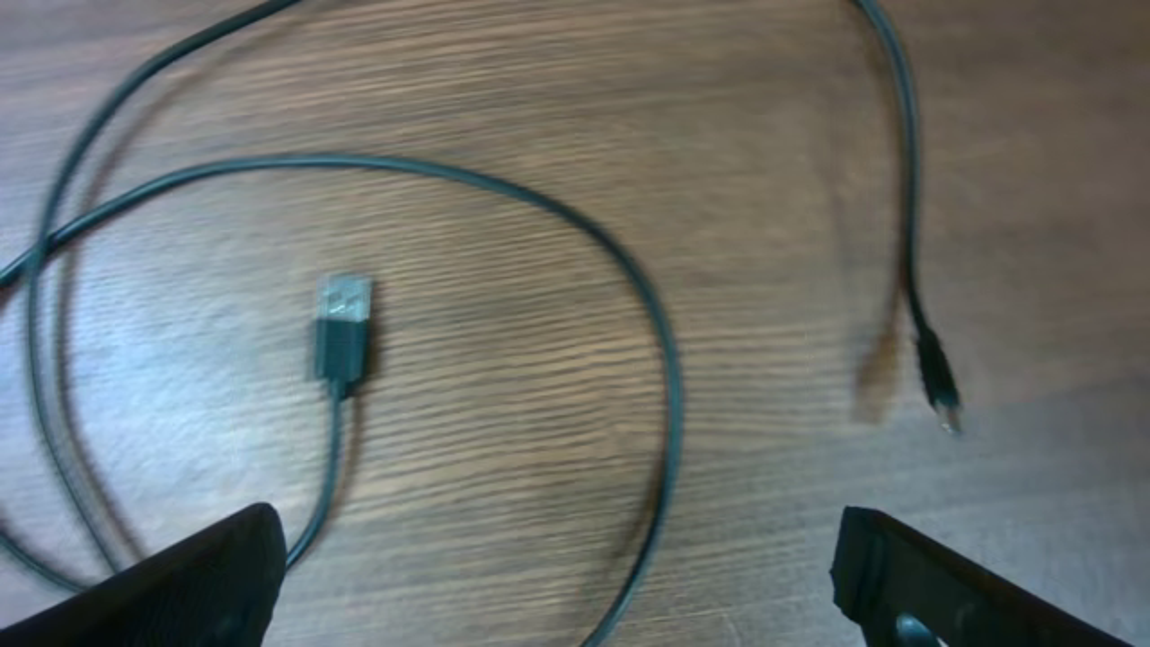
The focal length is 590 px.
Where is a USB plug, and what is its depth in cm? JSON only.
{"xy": [345, 288], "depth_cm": 16.9}
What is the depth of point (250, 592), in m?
0.084
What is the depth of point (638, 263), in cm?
17.2
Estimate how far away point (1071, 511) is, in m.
0.169
